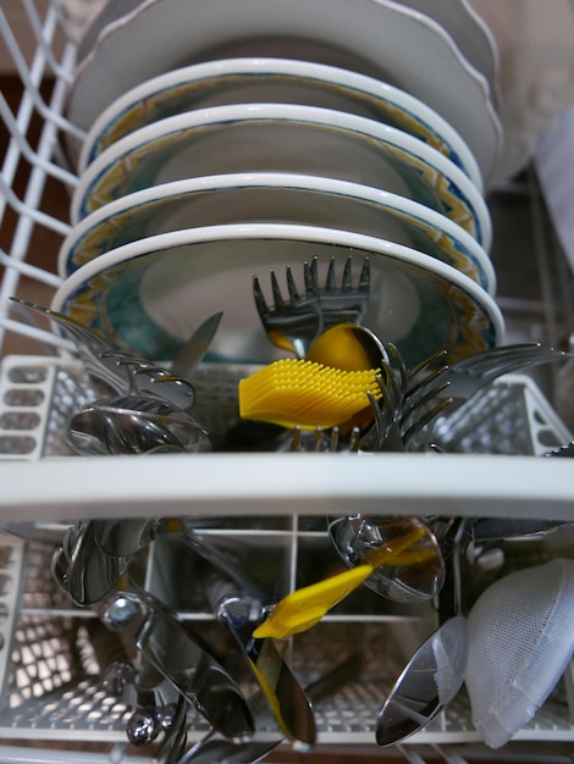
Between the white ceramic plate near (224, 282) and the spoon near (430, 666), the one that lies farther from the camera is the white ceramic plate.
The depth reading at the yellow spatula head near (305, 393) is 390 millimeters.
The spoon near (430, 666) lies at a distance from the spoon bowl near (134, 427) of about 162 millimeters.
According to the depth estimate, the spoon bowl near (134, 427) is 383 millimeters from the camera.
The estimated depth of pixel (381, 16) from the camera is 424 millimeters.
